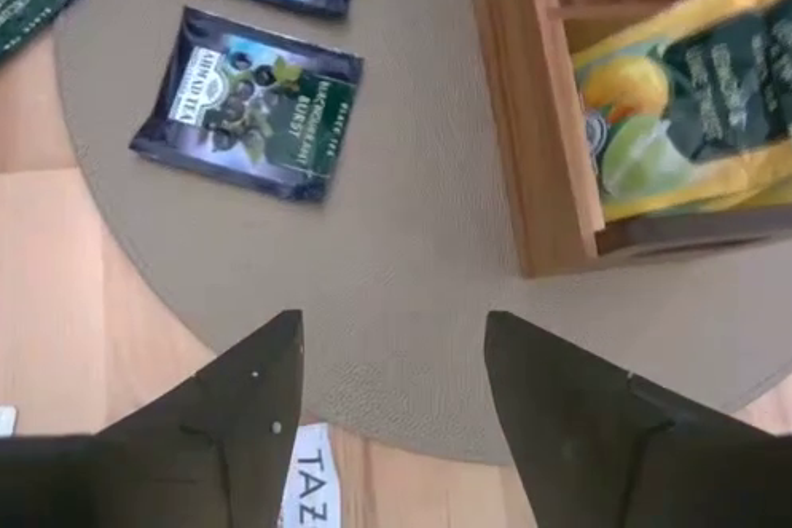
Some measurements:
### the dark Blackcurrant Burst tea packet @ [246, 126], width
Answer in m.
0.074 m

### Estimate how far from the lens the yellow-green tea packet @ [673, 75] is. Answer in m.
0.170 m

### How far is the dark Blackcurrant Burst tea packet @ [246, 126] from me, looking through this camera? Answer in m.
0.201 m

